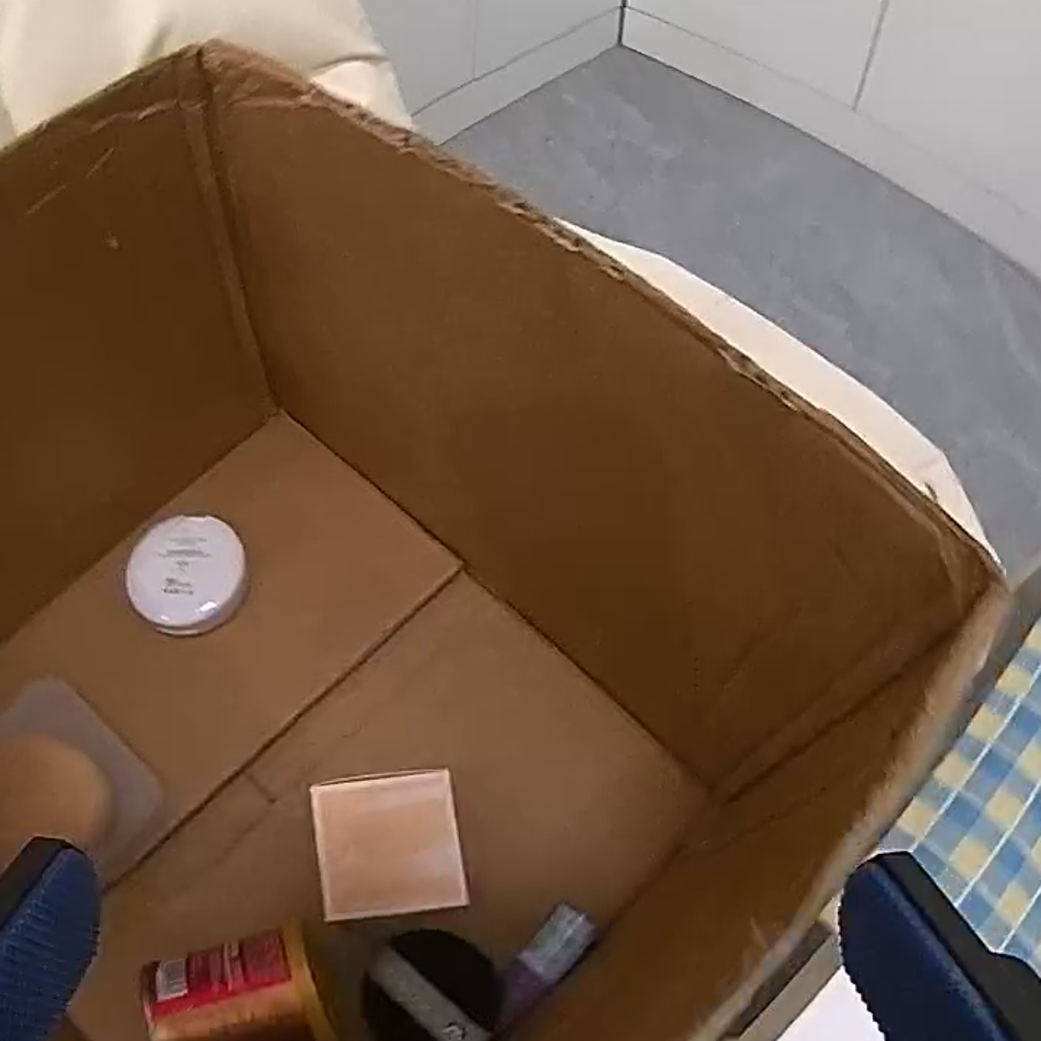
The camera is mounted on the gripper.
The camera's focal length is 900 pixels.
Suppose a caption reads 'the white round disc appears on the right side of the pink square card seen at column 389, row 842'. Is the caption correct?
Answer:
no
If the pink square card seen at column 389, row 842 rolls and bumps the purple tube, does the purple tube get pushed right or left as the camera sees it?
Answer:
right
